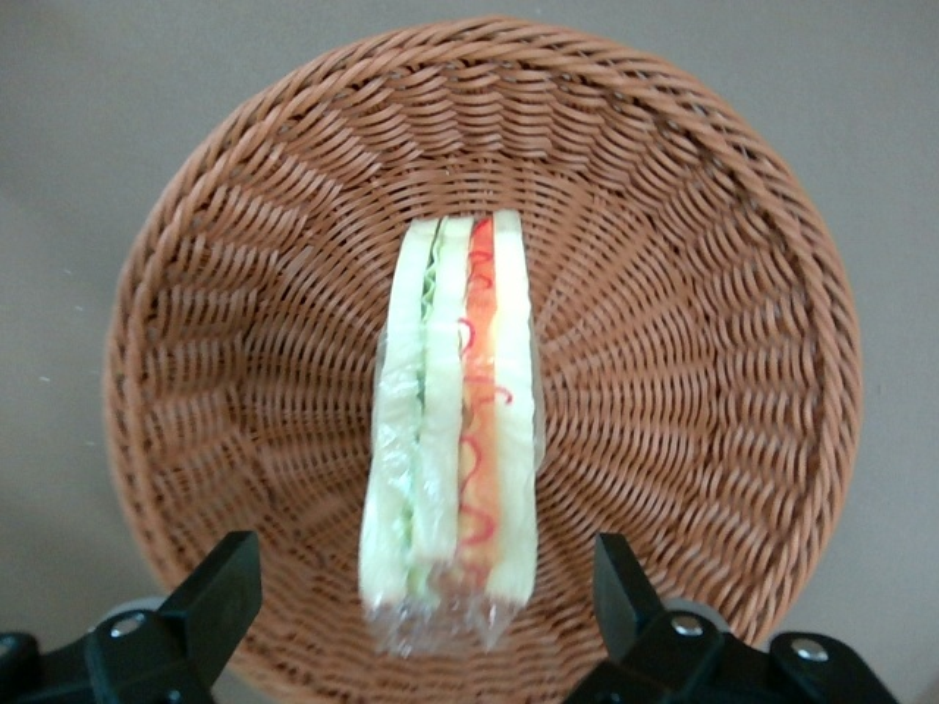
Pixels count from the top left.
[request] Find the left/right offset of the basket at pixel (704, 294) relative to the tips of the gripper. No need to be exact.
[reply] 0.12m to the right.
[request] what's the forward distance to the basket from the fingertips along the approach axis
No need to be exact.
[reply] Approx. 0.11m.
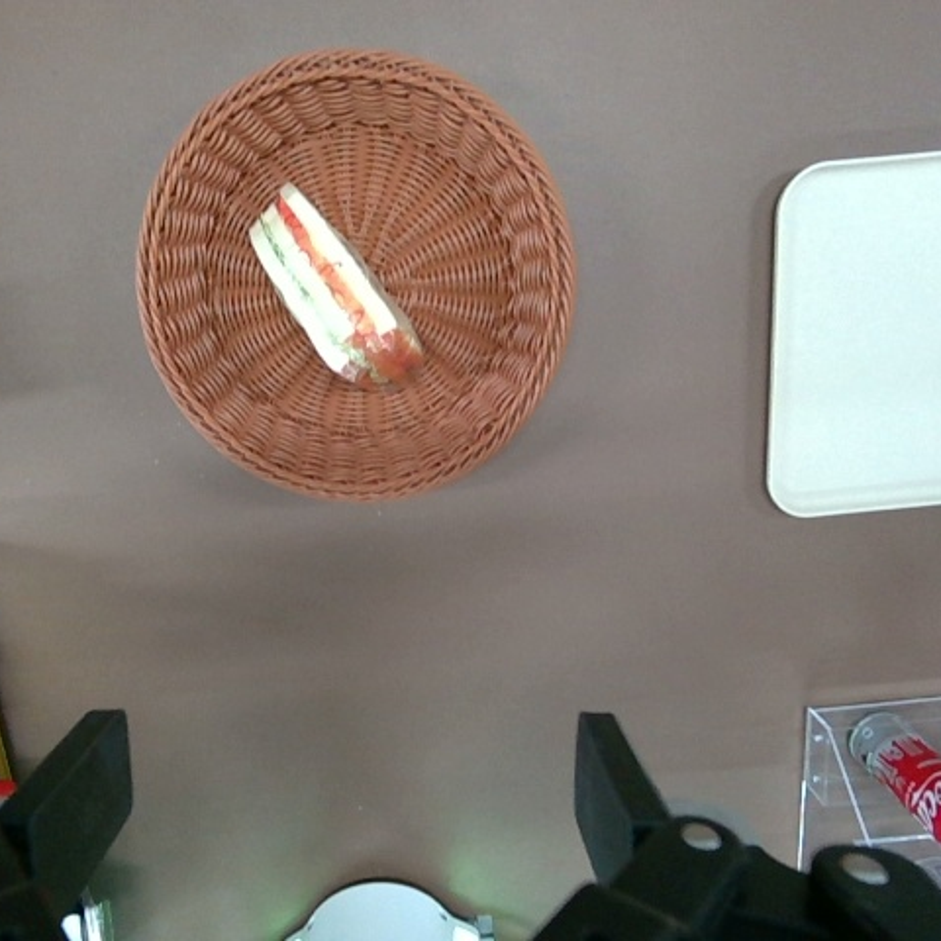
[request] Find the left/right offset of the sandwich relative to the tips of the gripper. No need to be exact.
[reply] 0.04m to the left.
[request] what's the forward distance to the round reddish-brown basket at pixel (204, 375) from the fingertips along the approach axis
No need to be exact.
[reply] Approx. 0.40m.
